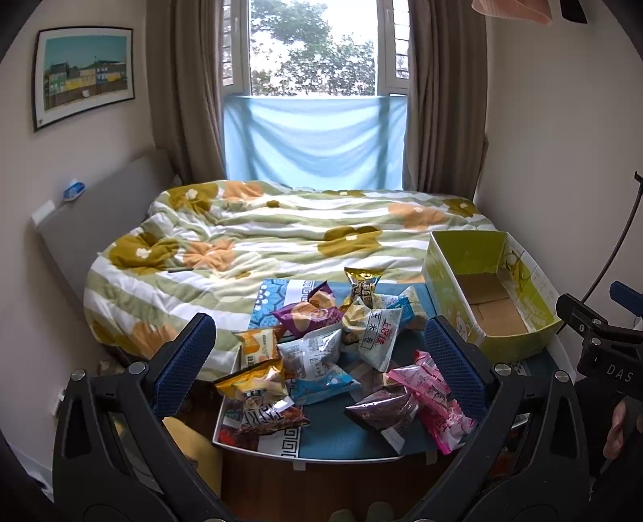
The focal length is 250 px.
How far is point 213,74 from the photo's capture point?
1.098 meters

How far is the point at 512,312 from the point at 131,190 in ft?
5.318

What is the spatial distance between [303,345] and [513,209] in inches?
51.25

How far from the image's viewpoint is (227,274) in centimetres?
89.5

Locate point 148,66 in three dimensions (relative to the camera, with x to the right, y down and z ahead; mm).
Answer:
(-1099, -1139, 956)

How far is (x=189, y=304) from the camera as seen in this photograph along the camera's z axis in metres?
0.750

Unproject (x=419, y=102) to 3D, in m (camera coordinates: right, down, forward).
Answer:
(0.563, -0.822, 1.171)

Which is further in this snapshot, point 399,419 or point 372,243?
point 372,243

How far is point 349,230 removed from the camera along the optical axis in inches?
41.80

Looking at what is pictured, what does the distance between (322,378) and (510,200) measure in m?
1.343

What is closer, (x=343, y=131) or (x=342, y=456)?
(x=342, y=456)

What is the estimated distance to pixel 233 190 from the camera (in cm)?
129.5

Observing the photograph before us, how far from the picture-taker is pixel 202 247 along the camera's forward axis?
1.010 m

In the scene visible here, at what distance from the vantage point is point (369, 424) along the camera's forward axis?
255 mm

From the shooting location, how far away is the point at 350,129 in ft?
4.826

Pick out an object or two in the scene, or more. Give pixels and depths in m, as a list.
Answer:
- blue cloth [342, 437]: 0.286 m

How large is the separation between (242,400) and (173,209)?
1.081 meters

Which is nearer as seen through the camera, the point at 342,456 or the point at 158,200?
the point at 342,456
